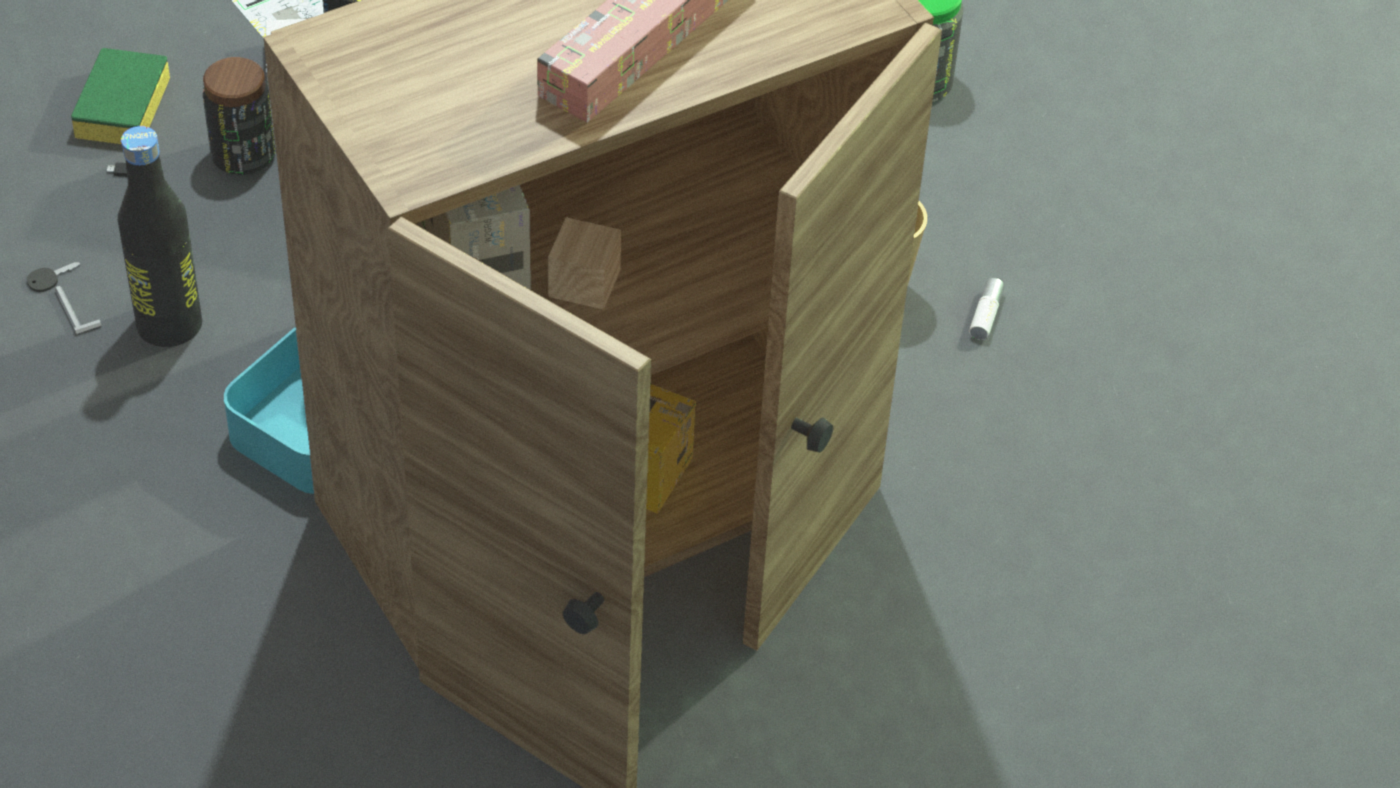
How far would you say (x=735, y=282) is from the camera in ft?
7.134

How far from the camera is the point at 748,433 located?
94.91 inches

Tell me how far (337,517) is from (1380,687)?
0.886 m

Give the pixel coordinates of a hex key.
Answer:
[72,315]

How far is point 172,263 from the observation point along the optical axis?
94.43 inches

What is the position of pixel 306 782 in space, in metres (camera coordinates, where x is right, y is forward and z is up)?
(-0.314, 2.171, -0.310)

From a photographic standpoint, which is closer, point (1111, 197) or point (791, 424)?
point (791, 424)

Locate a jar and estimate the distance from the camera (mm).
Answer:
(238, 116), 2558 mm

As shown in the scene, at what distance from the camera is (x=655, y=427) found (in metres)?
2.309

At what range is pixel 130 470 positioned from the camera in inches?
93.54

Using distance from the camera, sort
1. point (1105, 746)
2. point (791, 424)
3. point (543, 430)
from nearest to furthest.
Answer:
point (543, 430)
point (791, 424)
point (1105, 746)

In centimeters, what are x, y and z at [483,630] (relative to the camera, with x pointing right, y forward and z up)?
(-16.8, 211.3, -18.4)

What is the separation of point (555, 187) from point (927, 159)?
555 mm

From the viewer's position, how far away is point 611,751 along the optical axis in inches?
82.94

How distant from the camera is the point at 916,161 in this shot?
207.7 centimetres

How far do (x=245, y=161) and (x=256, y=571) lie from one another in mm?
479

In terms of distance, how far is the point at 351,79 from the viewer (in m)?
1.935

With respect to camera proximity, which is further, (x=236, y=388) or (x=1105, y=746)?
(x=236, y=388)

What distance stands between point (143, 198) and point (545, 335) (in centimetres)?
67.7
